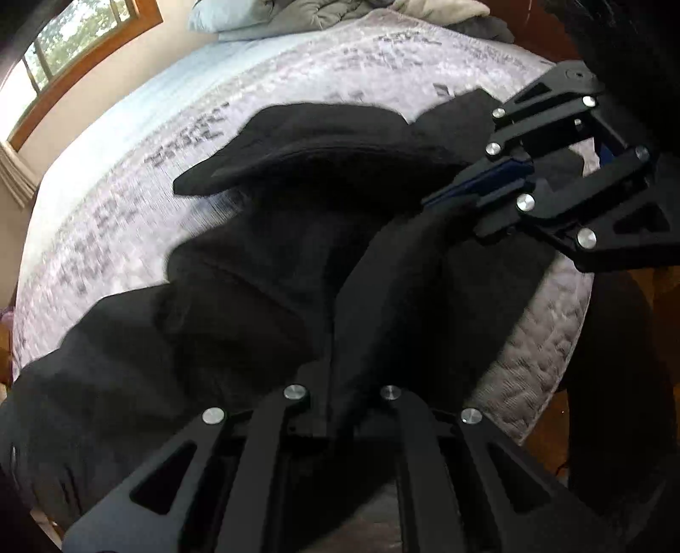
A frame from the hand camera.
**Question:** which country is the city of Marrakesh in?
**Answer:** Morocco

**Question:** Order the bed seen at <127, 204> and the spot at pixel <368, 114> by distance to the camera: which is closest? Format: JSON
**Answer:** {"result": "spot at pixel <368, 114>"}

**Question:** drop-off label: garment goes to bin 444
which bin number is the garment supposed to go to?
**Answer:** It goes to bin 444.

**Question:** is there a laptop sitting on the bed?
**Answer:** No, there's no laptop on the bed.

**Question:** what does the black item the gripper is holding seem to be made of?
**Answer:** fabric

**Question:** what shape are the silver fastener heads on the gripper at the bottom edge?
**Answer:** round

